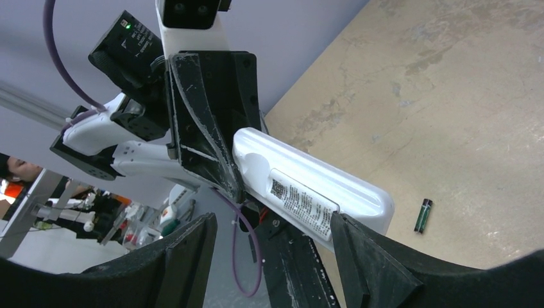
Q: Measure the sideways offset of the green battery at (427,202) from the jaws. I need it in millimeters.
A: That's 187 mm to the right.
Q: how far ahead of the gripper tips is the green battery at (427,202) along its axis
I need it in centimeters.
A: About 11 cm, forward only.
